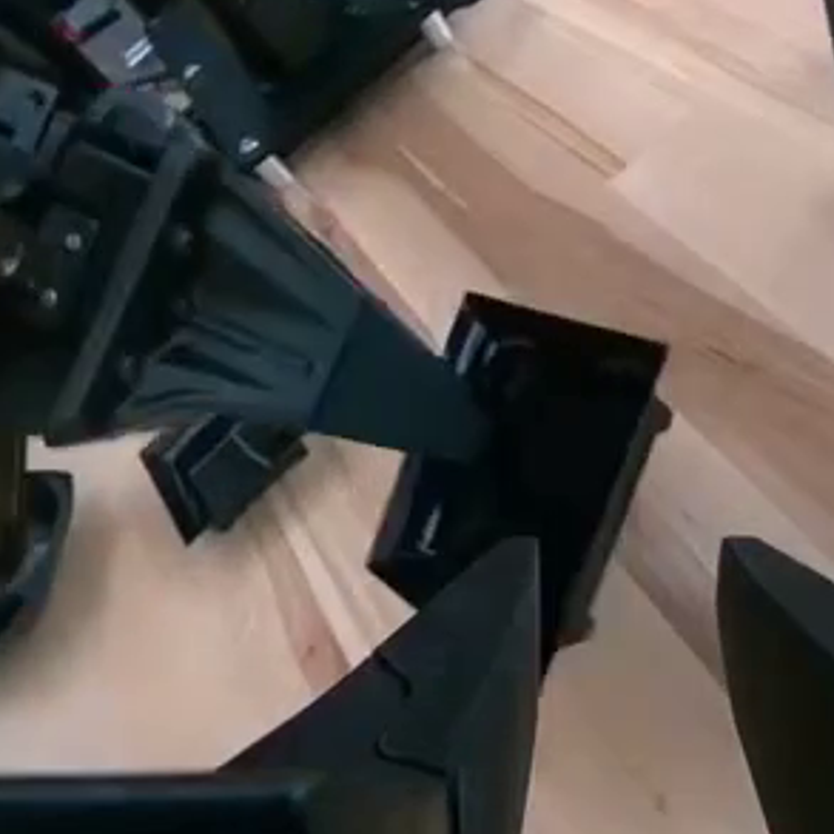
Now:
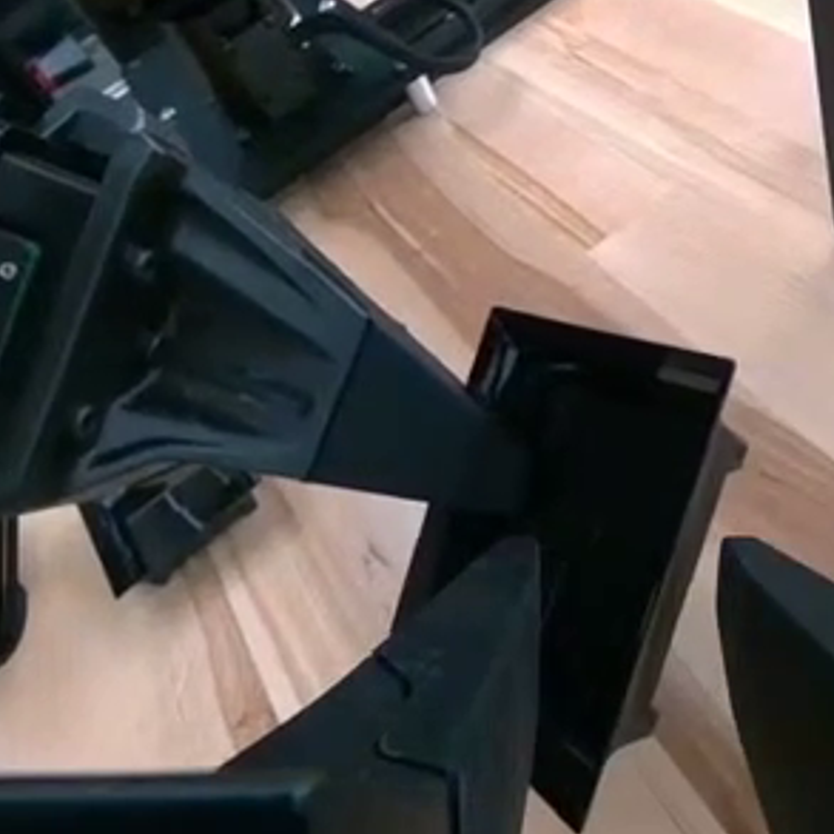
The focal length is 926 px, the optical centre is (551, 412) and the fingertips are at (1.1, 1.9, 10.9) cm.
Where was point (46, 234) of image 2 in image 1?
[102, 211]
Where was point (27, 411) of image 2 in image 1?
[83, 361]
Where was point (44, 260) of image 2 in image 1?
[101, 234]
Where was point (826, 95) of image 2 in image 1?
[831, 5]
